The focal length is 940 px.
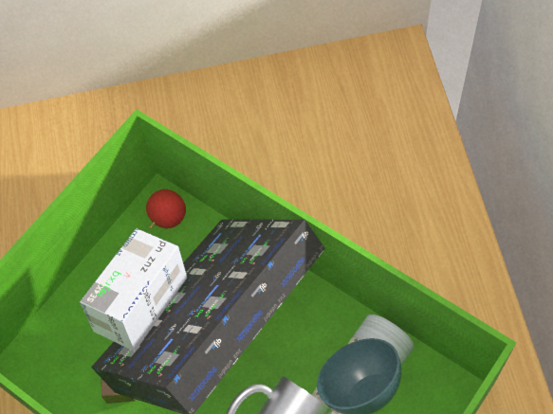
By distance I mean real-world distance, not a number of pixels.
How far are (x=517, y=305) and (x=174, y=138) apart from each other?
538mm

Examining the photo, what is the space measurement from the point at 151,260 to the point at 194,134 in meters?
0.346

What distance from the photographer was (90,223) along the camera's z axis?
136.6 cm

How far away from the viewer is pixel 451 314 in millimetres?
1173

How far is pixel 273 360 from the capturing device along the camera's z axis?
1.319m

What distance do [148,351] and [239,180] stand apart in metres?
0.256

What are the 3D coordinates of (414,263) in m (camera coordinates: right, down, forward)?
(0.202, 0.083, 1.377)

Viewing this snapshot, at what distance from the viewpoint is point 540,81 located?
54.54 inches

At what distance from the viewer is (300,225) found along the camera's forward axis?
4.015 ft

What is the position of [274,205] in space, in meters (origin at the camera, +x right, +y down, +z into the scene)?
(-0.003, -0.003, 1.258)

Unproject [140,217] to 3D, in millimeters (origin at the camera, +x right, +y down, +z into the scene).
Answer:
(-206, 16, 1431)

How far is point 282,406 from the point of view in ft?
3.743

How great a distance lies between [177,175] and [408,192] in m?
0.349

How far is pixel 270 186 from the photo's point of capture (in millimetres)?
1447

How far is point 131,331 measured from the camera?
46.51 inches

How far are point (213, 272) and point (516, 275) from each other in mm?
694

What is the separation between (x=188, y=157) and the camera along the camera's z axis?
132.1 centimetres

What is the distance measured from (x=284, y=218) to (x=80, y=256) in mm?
328
